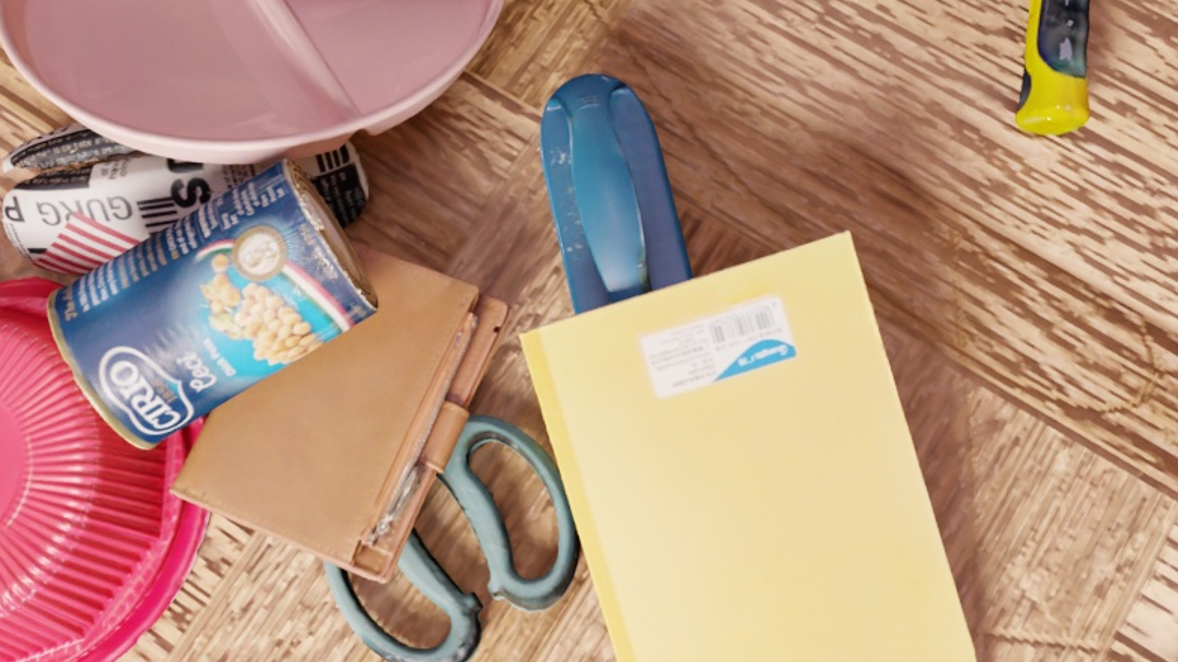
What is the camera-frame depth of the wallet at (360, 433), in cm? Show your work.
Opposite edges: (412, 262), (278, 538)
True span parallel to the image plane ≈ 13.2 cm
Apparent span = sqrt((412 - 278)^2 + (538 - 262)^2) = 307 px
Focal length ≈ 1380 px
Depth = focal length * true span / apparent span = 1380 * 13.2 / 307 = 59.3 cm
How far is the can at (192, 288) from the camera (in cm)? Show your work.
Opposite edges: (77, 384), (339, 228)
True span parallel to the image plane ≈ 12.5 cm
Apparent span = sqrt((339 - 77)^2 + (384 - 228)^2) = 305 px
Depth = focal length * true span / apparent span = 1380 * 12.5 / 305 = 56.6 cm
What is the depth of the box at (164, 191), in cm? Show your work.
Opposite edges: (3, 198), (368, 198)
True span parallel to the image plane ≈ 16.9 cm
Apparent span = 368 - 3 = 365 px
Depth = focal length * true span / apparent span = 1380 * 16.9 / 365 = 63.9 cm
